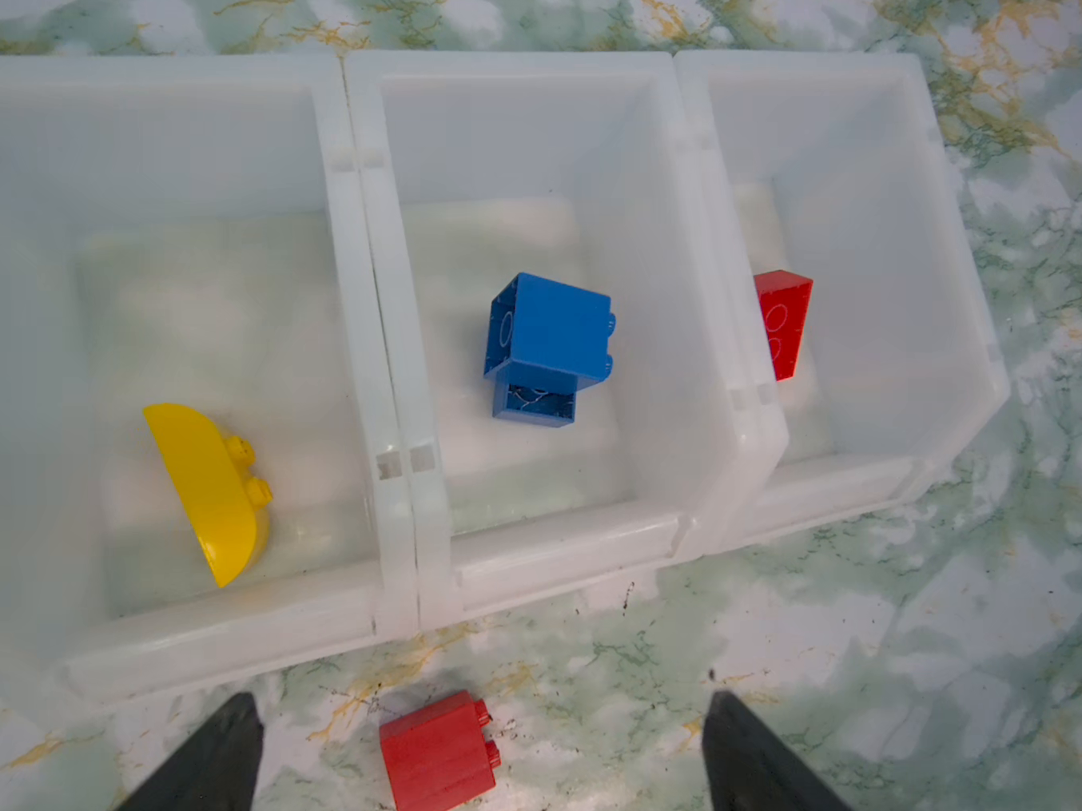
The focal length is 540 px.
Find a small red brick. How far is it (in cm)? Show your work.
Position in the image: (437, 755)
Opposite edges: (389, 779), (486, 738)
Apparent size = √((486 - 389)² + (779 - 738)²) = 105 px
True size ≈ 3.9 cm
Distance = focal length · true size / apparent size = 540 · 3.9 / 105 = 20.1 cm
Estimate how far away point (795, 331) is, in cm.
26.2
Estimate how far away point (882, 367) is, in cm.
25.0
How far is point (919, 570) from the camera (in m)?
0.286
